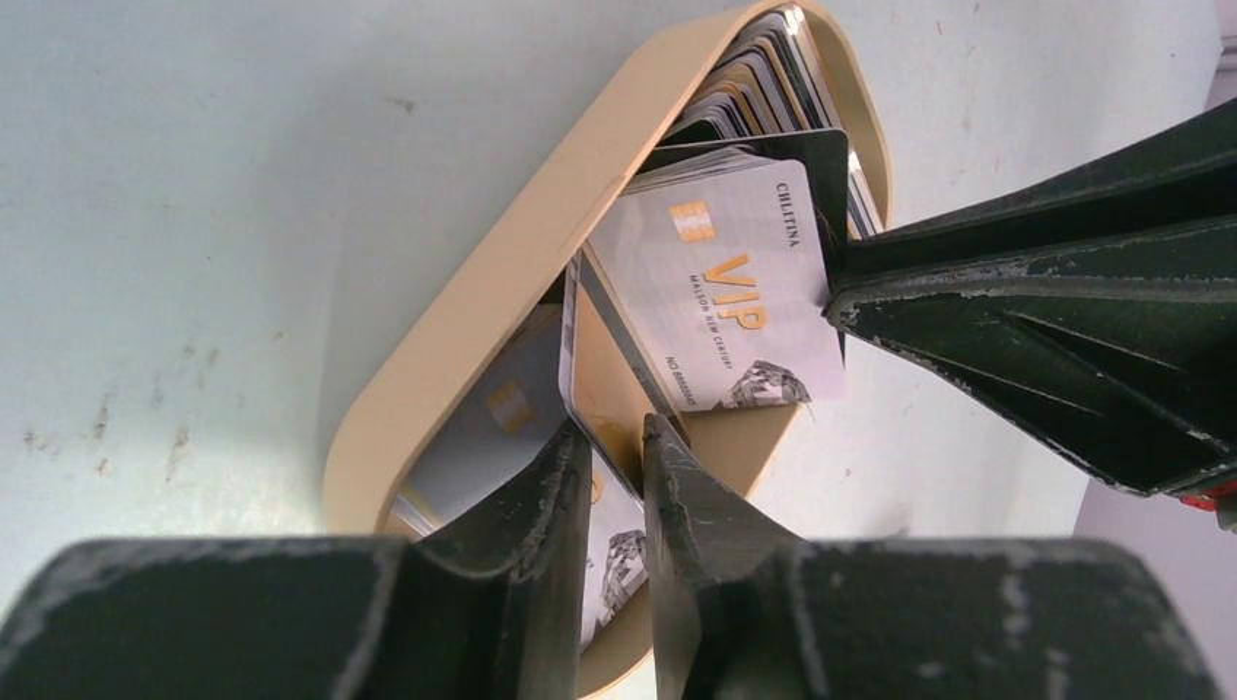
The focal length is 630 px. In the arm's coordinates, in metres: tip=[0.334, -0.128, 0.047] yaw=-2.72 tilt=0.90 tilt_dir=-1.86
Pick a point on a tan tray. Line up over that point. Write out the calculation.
Tan tray: pixel (410, 397)
Going straight down, the gripper lands at: (615, 426)
Error right in the image ≈ -0.044 m
Error up in the image ≈ 0.014 m
Image right, in the arm's axes = (cos(yaw), sin(yaw)) = (cos(-2.72), sin(-2.72)) = (-0.912, -0.409)
Image up, in the arm's axes = (-sin(yaw), cos(yaw)) = (0.409, -0.912)
Move = error right * image right + error up * image up = -0.044 * (-0.912, -0.409) + 0.014 * (0.409, -0.912) = (0.046, 0.005) m
New position = tip + move = (0.334, -0.128) + (0.046, 0.005) = (0.380, -0.123) m
Length of the move = sqrt(0.046^2 + 0.005^2) = 0.046 m
Lined up to begin with (within 0.02 m)? 0.046 >= 0.02, so no
